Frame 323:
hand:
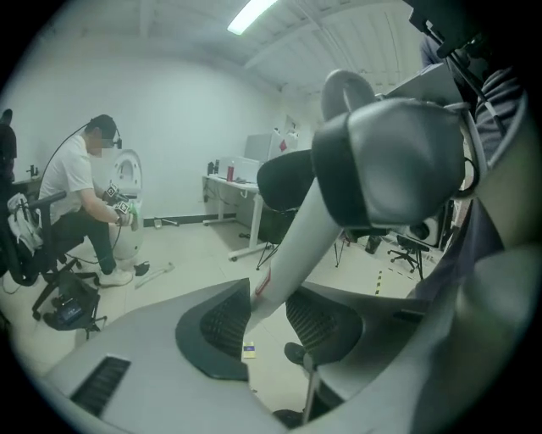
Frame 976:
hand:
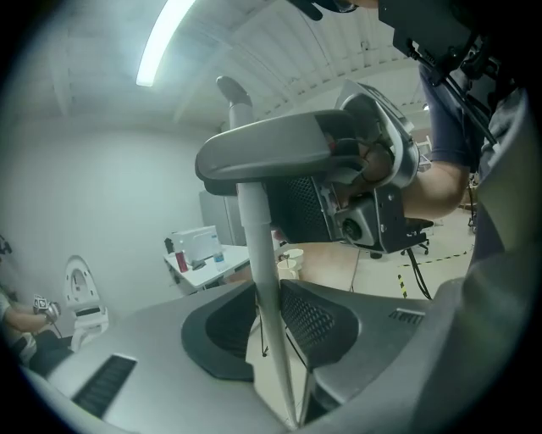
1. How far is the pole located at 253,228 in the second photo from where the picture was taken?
Close to 8 cm.
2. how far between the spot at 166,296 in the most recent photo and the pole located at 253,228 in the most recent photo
Around 197 cm.
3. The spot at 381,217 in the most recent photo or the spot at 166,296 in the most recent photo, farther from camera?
the spot at 166,296 in the most recent photo
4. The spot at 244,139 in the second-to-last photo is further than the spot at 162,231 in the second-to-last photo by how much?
I'd say 53 cm.
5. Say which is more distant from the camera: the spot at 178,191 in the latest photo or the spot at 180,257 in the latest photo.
The spot at 178,191 in the latest photo, it's more distant.
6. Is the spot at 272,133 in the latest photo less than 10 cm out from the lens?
Yep.
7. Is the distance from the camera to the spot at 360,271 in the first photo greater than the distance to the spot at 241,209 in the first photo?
Nope.
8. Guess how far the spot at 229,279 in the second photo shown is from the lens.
It's 64 cm away.
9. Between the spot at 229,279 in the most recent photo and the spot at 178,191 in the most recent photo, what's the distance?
The distance is about 147 cm.
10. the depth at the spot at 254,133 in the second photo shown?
7 cm.
